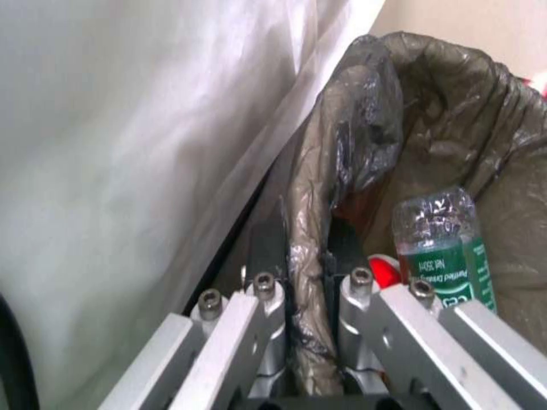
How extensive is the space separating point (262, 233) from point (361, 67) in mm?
77

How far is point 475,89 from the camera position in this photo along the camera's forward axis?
16.1 cm

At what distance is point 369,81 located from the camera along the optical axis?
0.131 m

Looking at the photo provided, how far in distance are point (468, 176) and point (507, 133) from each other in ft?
0.092

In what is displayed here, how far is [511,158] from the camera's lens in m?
0.179

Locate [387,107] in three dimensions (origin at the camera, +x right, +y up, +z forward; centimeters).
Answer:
(5.9, 3.8, 14.1)

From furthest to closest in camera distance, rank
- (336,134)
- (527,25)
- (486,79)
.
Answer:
(527,25), (486,79), (336,134)

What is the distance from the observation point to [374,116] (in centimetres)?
13.5

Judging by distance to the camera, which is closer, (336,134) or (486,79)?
(336,134)

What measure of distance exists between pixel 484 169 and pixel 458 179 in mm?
15

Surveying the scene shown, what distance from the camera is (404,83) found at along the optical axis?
162mm

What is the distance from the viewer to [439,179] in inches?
7.58

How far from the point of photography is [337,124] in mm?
120

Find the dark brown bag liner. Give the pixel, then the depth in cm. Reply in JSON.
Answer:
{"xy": [353, 114], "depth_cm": 12.6}

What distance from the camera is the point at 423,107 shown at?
0.571 ft

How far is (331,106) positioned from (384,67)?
41mm

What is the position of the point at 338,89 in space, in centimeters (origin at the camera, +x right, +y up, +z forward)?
(3.0, 4.0, 12.5)

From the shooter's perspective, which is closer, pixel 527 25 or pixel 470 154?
pixel 470 154
